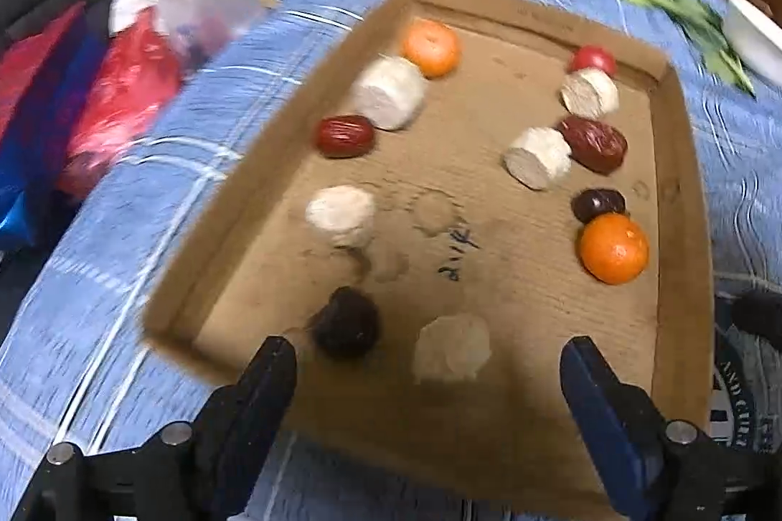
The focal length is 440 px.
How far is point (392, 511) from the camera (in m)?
0.13
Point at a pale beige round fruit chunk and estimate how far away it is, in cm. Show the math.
Pixel: (453, 346)
Opposite edges: (413, 348), (492, 348)
Apparent span = 492 - 413 = 79 px
Physical span ~ 2.6 cm
Depth = focal length * physical span / apparent span = 440 * 2.6 / 79 = 14.5 cm
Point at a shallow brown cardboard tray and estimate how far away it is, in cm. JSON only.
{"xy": [682, 187], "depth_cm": 21.9}
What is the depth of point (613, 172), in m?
0.24
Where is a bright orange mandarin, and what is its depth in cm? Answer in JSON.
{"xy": [614, 247], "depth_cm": 18.4}
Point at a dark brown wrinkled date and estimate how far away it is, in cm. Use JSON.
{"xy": [348, 321], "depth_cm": 15.4}
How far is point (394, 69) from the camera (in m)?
0.22
